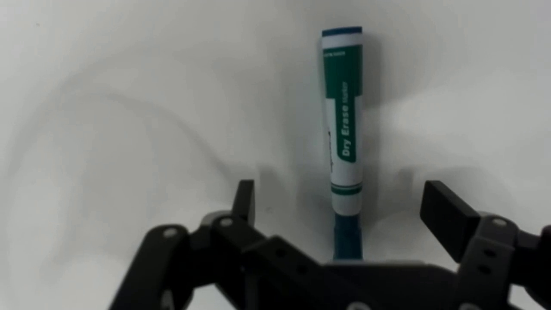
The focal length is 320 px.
what is distance of pixel (367, 68) to the camera
[centimetres] Answer in JSON. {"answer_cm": 16.2}
what is distance of pixel (337, 250) to the camera
[centimetres] Answer in JSON. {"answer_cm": 18.1}
what is distance of pixel (242, 222) to the camera
[centimetres] Answer in JSON. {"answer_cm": 11.7}
what is distance of pixel (506, 76) to the camera
[centimetres] Answer in JSON. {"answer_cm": 15.7}
what is distance of pixel (332, 159) to the camera
[centimetres] Answer in JSON. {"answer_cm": 16.0}
what is distance of pixel (325, 165) to the camera
[centimetres] Answer in JSON. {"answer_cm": 18.0}
